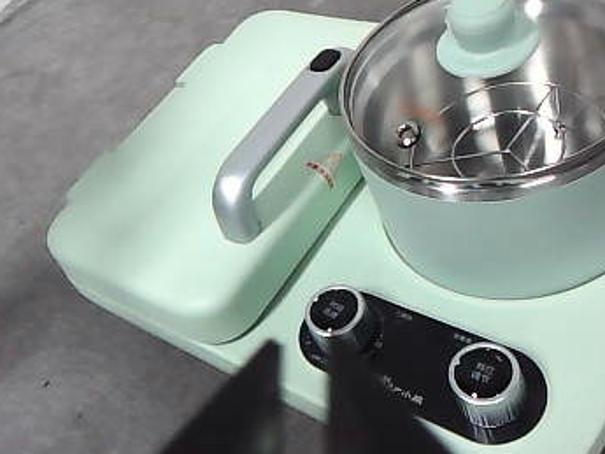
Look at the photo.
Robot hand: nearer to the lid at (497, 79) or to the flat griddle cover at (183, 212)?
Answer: The lid — that one's closer.
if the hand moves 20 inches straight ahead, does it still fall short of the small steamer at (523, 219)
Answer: nope
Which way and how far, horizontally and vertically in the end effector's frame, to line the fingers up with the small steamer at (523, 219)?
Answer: It's 3.9 inches right and 3.0 inches down.
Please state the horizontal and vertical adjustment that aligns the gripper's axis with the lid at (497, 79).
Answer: You'd move 3.7 inches right and 0.9 inches down.
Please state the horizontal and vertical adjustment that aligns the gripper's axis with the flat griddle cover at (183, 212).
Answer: Move 2.8 inches left and 4.8 inches down.
